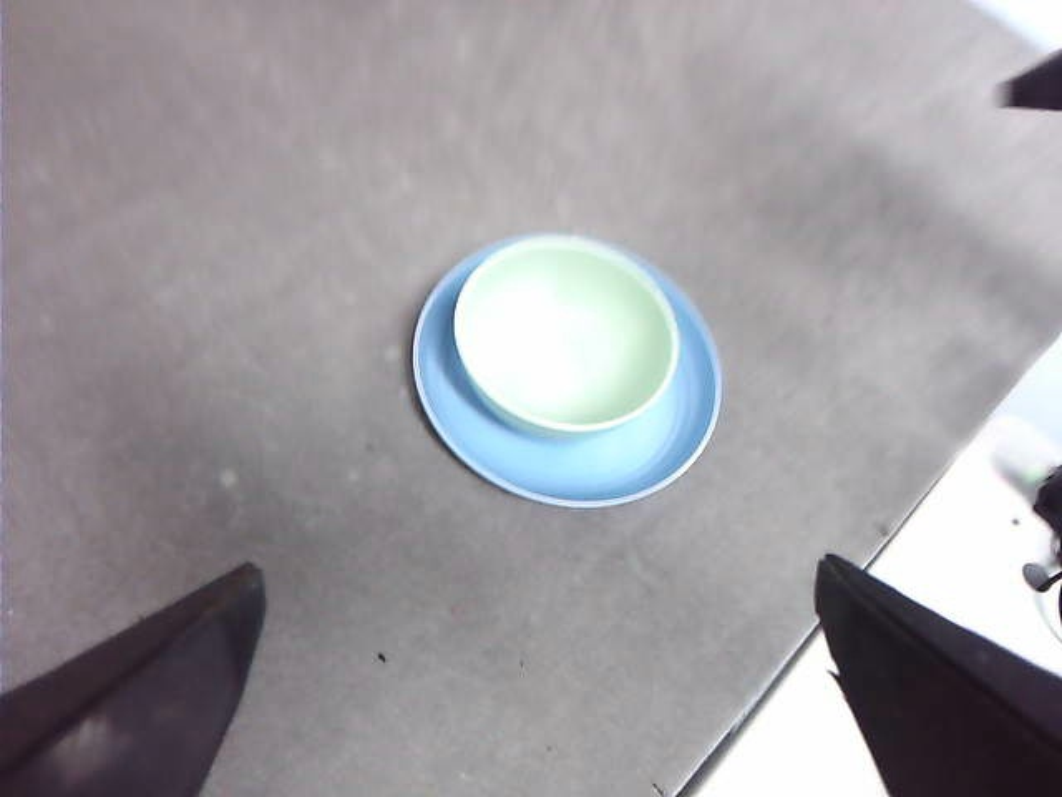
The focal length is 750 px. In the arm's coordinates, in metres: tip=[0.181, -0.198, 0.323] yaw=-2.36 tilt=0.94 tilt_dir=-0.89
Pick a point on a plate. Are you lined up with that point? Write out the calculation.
Plate: pixel (689, 424)
Where the gripper would land if lowered straight down: (467, 790)
Gap right in the picture ≈ 0.131 m
Gap up in the picture ≈ 0.209 m
Picture right, in the arm's axes = (cos(yaw), sin(yaw)) = (cos(-2.36), sin(-2.36)) = (-0.710, -0.704)
Picture up, in the arm's axes = (-sin(yaw), cos(yaw)) = (0.704, -0.710)
Move = gap right × picture right + gap up × picture up = 0.131 × (-0.710, -0.704) + 0.209 × (0.704, -0.710) = (0.054, -0.241) m
Goal = tip + move = (0.181, -0.198) + (0.054, -0.241) = (0.235, -0.439) m
Length of the move = √(0.054² + (-0.241)²) = 0.247 m
Lined up (within 0.02 m)? 0.247 ≥ 0.02, so no
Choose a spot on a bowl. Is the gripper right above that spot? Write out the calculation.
Bowl: pixel (566, 336)
Where the gripper would land if lowered straight down: (467, 790)
Gap right in the picture ≈ 0.053 m
Gap up in the picture ≈ 0.277 m
Picture right, in the arm's axes = (cos(yaw), sin(yaw)) = (cos(-2.36), sin(-2.36)) = (-0.710, -0.704)
Picture up, in the arm's axes = (-sin(yaw), cos(yaw)) = (0.704, -0.710)
Move = gap right × picture right + gap up × picture up = 0.053 × (-0.710, -0.704) + 0.277 × (0.704, -0.710) = (0.157, -0.234) m
Goal = tip + move = (0.181, -0.198) + (0.157, -0.234) = (0.338, -0.432) m
Length of the move = √(0.157² + (-0.234)²) = 0.282 m
Lined up (within 0.02 m)? 0.282 ≥ 0.02, so no
